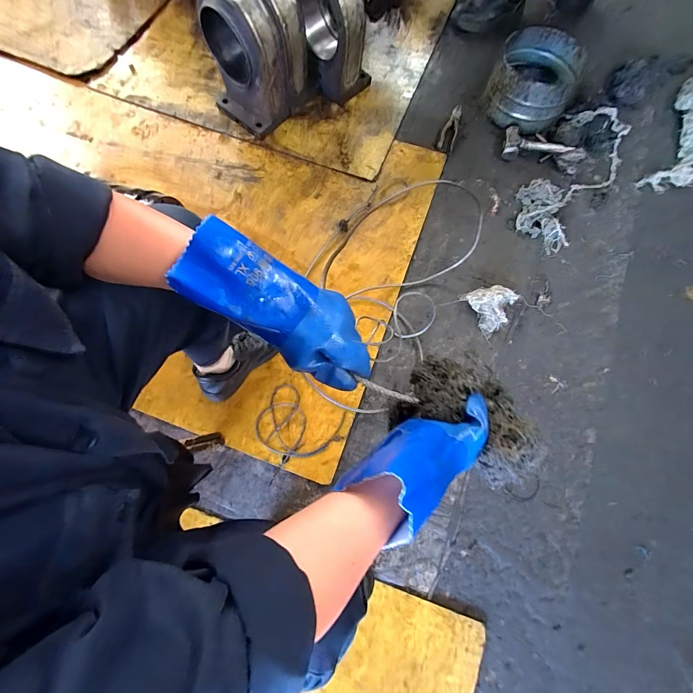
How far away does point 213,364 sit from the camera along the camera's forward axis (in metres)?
0.711

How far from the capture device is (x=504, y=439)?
0.375 meters

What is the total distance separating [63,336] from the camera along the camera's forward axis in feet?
0.897

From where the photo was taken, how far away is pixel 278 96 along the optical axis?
0.998 m

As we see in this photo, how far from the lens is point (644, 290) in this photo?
0.944 m

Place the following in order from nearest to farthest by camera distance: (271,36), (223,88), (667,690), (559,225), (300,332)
1. (300,332)
2. (667,690)
3. (271,36)
4. (559,225)
5. (223,88)

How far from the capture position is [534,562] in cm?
74.7

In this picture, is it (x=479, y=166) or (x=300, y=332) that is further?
(x=479, y=166)

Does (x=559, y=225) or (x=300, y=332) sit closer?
(x=300, y=332)

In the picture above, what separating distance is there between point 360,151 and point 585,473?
1126 mm

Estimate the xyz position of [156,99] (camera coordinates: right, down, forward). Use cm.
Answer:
(-63.8, -83.0, 110.4)

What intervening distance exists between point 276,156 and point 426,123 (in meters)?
0.516

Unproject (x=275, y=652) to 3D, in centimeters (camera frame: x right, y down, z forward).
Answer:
(-4.6, 20.0, 21.5)

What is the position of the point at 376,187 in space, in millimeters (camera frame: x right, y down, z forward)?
(95, -508, 1049)

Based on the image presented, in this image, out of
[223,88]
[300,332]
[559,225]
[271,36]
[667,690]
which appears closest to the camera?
[300,332]

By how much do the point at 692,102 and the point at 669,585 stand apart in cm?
142.4

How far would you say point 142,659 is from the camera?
17.9cm

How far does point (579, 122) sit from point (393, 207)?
0.682m

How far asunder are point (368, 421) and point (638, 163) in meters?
1.188

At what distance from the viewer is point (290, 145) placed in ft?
3.537

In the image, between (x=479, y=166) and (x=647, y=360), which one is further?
(x=479, y=166)

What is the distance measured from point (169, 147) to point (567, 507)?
1.527m

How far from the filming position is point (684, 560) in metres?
0.748
